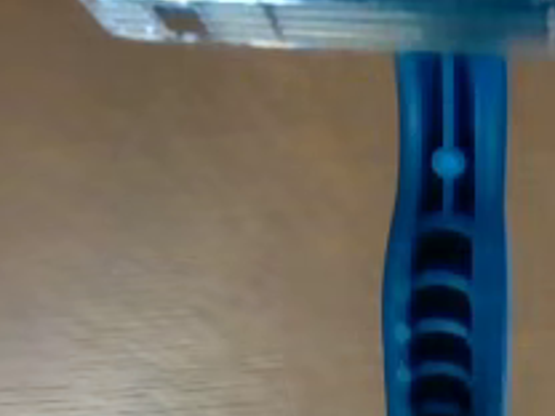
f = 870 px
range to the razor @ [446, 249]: 7.6 centimetres.
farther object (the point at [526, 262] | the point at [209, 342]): The point at [209, 342].
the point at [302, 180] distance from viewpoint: 17.4 centimetres.
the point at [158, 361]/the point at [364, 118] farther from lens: The point at [158, 361].
